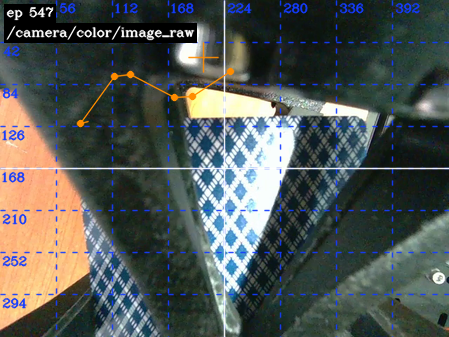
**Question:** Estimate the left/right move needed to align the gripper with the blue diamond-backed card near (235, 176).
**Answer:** Right by 2 millimetres

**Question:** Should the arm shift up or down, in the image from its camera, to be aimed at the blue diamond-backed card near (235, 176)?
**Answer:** Up

